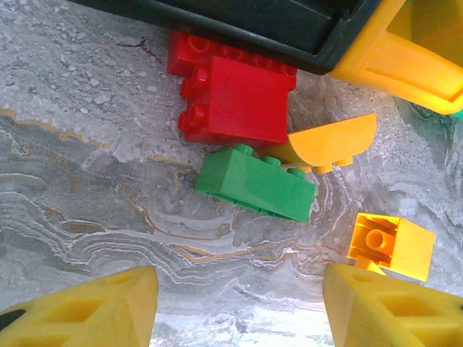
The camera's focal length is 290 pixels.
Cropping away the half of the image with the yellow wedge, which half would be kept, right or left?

Left.

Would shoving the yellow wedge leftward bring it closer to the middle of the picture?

Yes.

